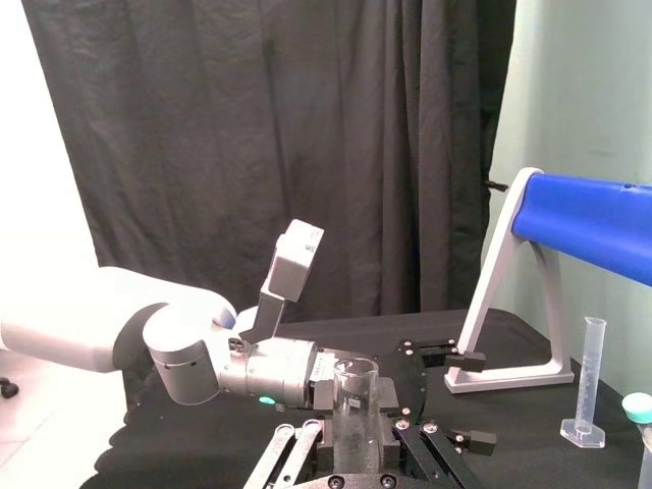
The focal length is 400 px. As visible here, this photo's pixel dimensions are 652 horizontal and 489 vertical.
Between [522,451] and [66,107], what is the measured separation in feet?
4.563

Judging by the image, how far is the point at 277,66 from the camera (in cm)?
108.2

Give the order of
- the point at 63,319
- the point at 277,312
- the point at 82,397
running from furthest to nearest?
1. the point at 82,397
2. the point at 63,319
3. the point at 277,312

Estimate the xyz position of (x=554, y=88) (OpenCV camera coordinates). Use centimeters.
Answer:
(55.0, -39.9, 97.4)

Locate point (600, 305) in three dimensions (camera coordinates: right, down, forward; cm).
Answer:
(59.8, 12.0, 87.8)

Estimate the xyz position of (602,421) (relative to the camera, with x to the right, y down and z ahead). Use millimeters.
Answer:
(304, 190, 444)

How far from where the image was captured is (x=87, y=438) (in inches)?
58.69

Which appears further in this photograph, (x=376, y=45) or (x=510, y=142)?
(x=510, y=142)

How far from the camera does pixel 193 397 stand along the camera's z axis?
36.5cm

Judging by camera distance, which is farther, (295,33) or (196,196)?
(196,196)

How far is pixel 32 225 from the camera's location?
1427 millimetres

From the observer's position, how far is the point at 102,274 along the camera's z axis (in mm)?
410

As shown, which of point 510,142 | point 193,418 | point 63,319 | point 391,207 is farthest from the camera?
point 510,142

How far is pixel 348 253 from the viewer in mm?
1179

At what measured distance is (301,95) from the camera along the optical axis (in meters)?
1.097

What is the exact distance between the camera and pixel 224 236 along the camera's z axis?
1.229 m

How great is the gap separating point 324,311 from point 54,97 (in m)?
1.021

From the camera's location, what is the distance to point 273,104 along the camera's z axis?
3.644ft

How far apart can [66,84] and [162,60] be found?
0.306 metres

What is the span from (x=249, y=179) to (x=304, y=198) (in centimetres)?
16.9

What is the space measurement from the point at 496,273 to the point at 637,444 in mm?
218

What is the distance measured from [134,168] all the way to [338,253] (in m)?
0.667

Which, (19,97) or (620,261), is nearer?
(620,261)
